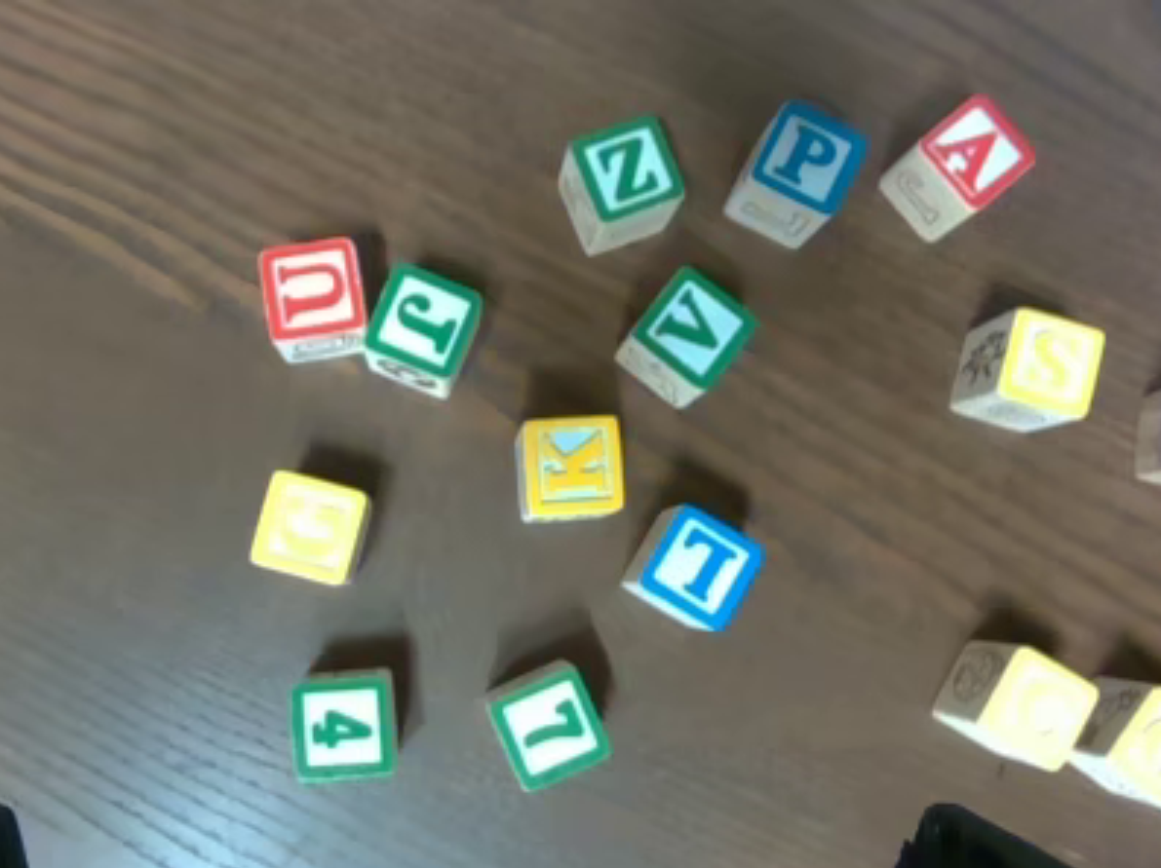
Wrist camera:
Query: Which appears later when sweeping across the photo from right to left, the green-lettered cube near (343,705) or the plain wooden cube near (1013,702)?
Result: The green-lettered cube
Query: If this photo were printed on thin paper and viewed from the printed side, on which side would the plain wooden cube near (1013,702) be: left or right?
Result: Right
